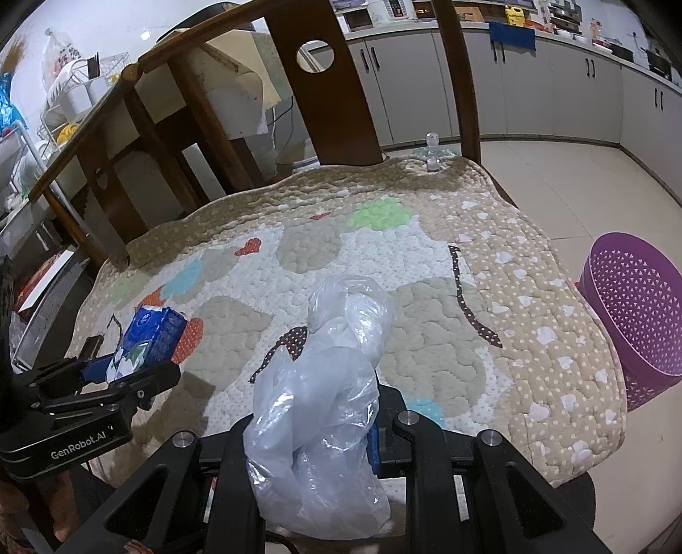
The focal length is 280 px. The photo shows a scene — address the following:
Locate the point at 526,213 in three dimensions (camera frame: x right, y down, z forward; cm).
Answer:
(72.6, -25.8, 87.5)

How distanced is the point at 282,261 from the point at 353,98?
240mm

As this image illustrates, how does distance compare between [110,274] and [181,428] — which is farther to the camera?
[110,274]

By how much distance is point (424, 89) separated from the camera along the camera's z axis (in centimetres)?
120.1

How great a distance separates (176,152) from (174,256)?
7.83 inches

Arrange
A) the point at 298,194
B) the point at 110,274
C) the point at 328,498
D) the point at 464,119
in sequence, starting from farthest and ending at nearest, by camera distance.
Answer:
1. the point at 110,274
2. the point at 298,194
3. the point at 464,119
4. the point at 328,498

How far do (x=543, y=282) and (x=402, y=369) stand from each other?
0.149 metres

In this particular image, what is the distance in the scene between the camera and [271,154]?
1280 millimetres

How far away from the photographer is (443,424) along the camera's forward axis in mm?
151

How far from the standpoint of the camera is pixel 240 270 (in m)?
0.340

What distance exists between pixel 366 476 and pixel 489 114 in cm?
178.3

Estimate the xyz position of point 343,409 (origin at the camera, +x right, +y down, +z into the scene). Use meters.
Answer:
(0.001, 0.039, 0.074)

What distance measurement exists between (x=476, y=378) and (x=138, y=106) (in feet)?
1.740

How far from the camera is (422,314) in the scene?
0.725 ft

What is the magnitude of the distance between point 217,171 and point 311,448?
441mm

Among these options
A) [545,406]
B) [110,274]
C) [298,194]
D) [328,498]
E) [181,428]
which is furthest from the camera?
[110,274]

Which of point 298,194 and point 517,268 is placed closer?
point 517,268

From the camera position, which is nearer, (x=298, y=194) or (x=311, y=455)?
(x=311, y=455)

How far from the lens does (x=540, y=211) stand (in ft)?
2.821

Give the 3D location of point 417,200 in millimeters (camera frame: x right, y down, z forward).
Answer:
(100, -101, 343)

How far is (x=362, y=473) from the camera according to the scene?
0.065 m

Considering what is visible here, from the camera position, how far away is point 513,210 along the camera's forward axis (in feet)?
0.862

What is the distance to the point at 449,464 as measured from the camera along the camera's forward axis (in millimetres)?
55
